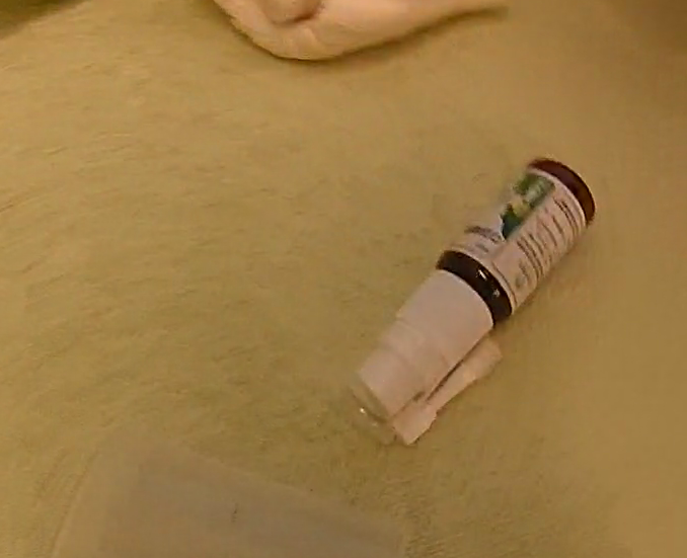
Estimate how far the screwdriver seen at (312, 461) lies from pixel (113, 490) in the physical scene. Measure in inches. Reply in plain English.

I can't tell, because I don't see any screwdriver.

